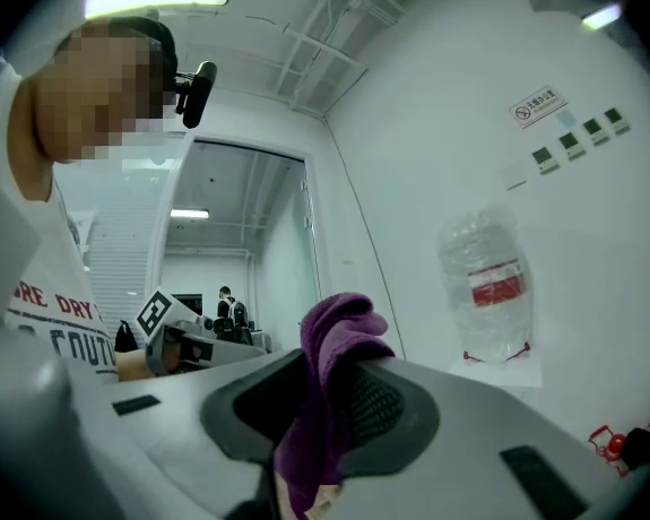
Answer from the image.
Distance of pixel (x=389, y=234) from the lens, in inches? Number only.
35.3
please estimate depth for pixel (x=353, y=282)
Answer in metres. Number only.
1.106
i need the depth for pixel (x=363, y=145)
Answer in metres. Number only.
1.045
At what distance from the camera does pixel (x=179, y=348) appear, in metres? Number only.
0.148
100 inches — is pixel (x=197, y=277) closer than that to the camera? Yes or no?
no
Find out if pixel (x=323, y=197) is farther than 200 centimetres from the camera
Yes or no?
no
